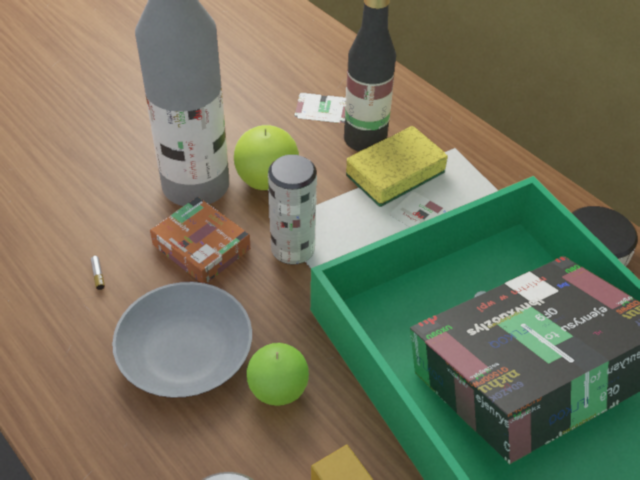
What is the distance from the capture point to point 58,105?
46.09 inches

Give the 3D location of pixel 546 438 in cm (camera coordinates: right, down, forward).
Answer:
(21.1, 18.4, 77.4)

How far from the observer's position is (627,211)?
1.441 metres

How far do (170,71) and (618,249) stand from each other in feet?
1.791

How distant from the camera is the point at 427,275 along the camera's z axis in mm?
975

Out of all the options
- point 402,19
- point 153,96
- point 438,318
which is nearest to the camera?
point 438,318

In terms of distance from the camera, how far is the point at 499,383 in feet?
2.512

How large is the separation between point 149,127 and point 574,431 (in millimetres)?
674

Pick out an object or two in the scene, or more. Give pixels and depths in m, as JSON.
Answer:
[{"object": "battery", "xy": [97, 273], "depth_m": 0.960}, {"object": "card", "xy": [321, 108], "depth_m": 1.177}]

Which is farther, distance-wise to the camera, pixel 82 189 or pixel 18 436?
pixel 82 189

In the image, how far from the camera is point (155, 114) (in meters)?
0.948

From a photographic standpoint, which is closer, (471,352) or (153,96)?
(471,352)

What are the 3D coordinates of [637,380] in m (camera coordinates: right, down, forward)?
(0.307, 0.136, 0.806)

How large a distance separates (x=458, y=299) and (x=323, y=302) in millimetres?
167

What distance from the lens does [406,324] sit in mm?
928

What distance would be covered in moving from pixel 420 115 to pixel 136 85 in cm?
41.1

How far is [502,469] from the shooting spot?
0.816 meters

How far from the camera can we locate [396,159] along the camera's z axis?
1.064 m
